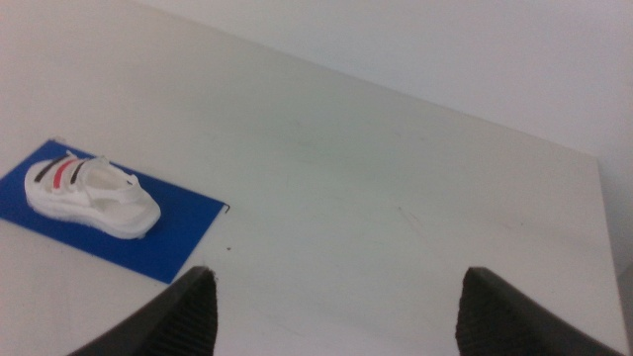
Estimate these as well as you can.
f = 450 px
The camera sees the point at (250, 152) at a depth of 0.504 metres.
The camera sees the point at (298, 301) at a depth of 0.379 metres.
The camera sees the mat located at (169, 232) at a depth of 0.408 metres.
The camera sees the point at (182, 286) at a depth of 0.100 metres.
